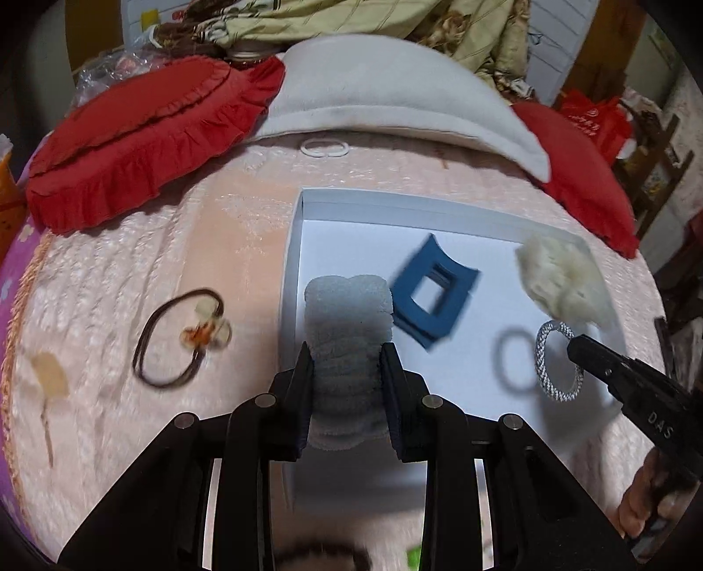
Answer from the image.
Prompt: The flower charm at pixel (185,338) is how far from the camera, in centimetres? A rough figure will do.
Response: Approx. 15 centimetres.

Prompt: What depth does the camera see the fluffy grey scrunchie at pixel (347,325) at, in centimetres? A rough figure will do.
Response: Approx. 11 centimetres.

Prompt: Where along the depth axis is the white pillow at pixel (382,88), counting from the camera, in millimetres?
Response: Approx. 231 millimetres.

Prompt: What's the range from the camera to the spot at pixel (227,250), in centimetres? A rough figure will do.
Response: Approx. 19 centimetres.

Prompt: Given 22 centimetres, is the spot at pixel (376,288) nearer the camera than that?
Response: Yes.

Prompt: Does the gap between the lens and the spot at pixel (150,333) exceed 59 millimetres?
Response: Yes.

